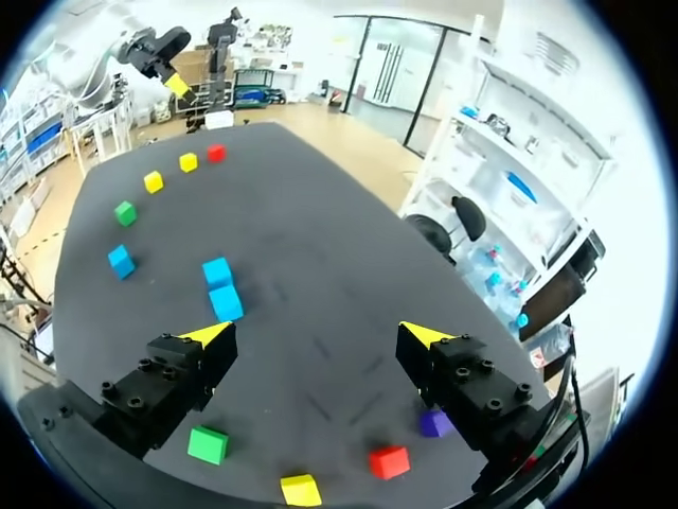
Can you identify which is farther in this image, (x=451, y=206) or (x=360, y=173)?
(x=360, y=173)

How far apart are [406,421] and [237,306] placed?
0.236 m

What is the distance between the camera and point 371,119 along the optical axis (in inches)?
126.23

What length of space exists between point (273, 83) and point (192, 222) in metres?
4.027

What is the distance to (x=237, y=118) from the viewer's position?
256.2 cm

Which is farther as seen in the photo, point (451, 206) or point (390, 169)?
point (390, 169)

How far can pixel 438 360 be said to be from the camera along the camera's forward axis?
6.4 cm

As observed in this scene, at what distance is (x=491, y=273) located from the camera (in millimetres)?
940

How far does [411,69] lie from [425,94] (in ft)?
1.545

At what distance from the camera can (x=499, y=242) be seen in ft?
4.020

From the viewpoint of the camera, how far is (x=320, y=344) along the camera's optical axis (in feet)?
0.797

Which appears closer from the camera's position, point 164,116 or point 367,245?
point 367,245

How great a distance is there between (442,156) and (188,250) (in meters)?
1.479

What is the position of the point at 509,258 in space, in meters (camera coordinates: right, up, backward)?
(1.294, -0.077, -1.178)

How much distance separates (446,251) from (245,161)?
3.380 ft

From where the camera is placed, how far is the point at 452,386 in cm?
5.1

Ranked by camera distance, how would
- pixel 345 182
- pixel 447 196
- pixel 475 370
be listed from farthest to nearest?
pixel 447 196
pixel 345 182
pixel 475 370

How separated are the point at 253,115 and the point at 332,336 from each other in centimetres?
338.4

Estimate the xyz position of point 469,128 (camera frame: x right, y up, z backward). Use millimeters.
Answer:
(1123, 917, -1285)

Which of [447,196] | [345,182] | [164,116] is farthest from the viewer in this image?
[164,116]

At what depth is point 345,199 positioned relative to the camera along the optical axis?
44.6cm

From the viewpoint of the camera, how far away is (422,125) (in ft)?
8.802

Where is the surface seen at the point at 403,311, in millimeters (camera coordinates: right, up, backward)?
(111, -91, -295)
